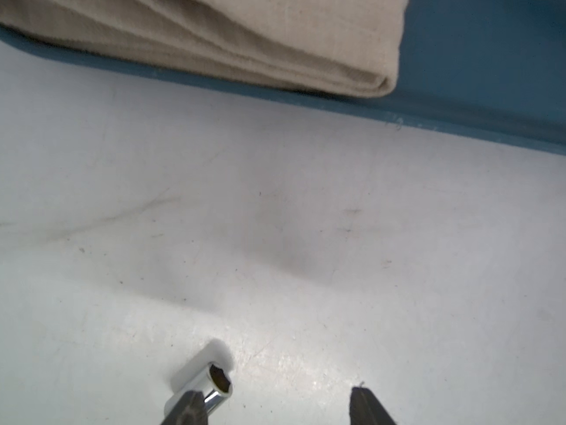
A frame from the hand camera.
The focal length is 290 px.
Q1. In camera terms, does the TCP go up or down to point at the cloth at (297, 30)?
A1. Up.

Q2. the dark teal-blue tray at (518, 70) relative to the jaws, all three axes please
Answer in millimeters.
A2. 97 millimeters to the right, 89 millimeters up, 65 millimeters forward.

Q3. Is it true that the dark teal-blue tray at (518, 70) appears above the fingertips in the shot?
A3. Yes.

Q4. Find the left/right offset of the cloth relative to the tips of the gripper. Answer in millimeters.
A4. 8 millimeters to the right.

